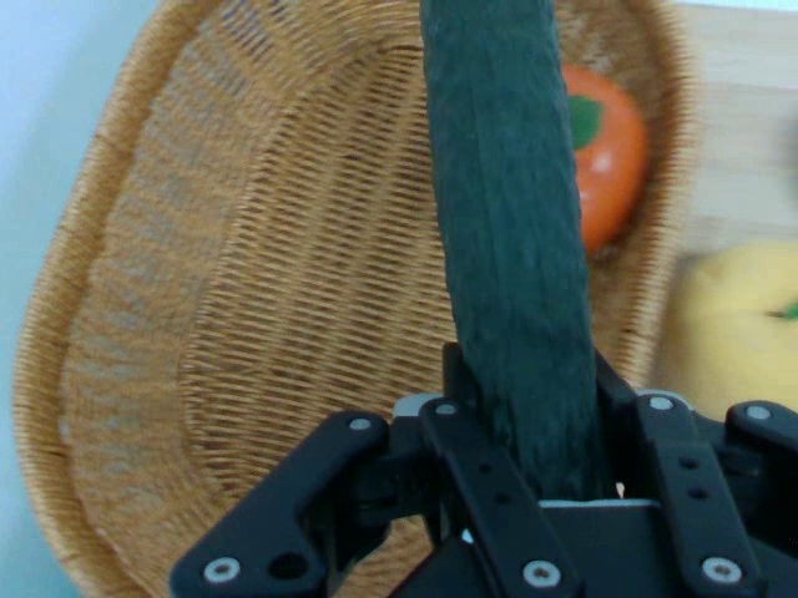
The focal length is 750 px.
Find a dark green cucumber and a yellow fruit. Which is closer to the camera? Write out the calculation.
Dark green cucumber: at (496, 99), depth ~ 16.0 cm
Yellow fruit: at (730, 341), depth ~ 28.6 cm
Compare the depths: 16.0 < 28.6
Answer: dark green cucumber
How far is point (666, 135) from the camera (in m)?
0.308
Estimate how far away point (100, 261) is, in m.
0.362
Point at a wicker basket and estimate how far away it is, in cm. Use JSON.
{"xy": [240, 287], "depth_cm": 39.2}
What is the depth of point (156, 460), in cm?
36.8
